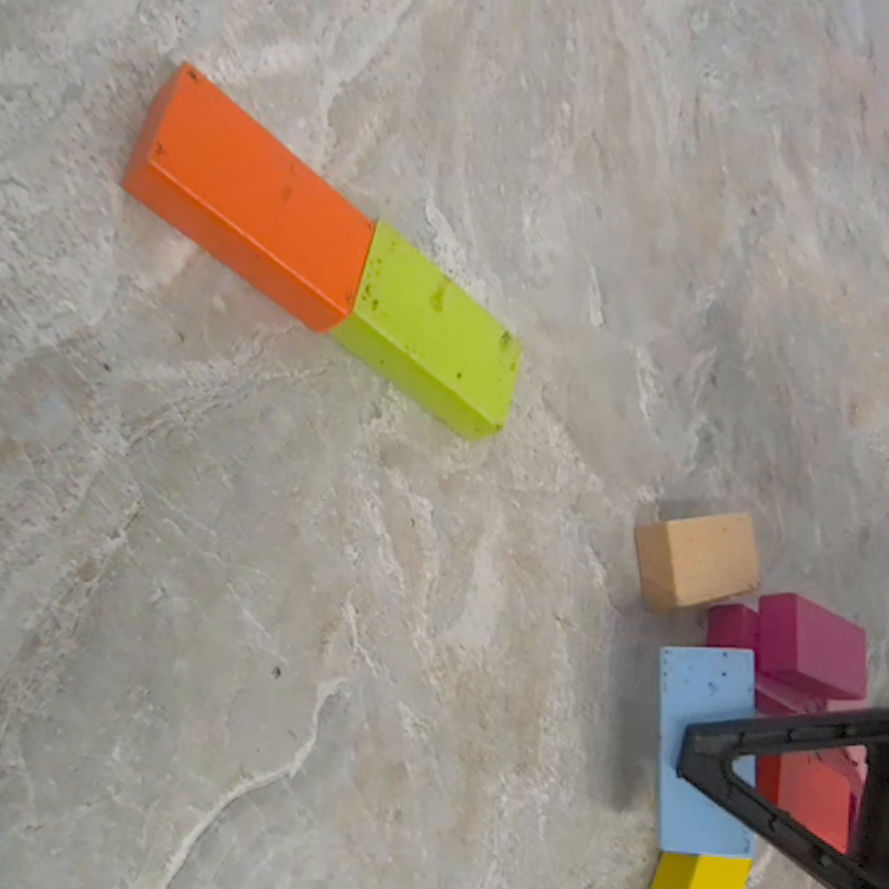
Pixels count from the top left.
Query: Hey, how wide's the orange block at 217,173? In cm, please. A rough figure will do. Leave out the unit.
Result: 3
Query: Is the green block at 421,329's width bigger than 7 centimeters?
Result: no
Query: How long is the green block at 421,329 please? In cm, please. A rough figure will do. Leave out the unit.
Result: 6
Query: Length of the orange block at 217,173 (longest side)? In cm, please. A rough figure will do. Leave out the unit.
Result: 6
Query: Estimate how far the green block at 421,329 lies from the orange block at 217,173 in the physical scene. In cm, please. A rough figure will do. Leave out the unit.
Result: 7
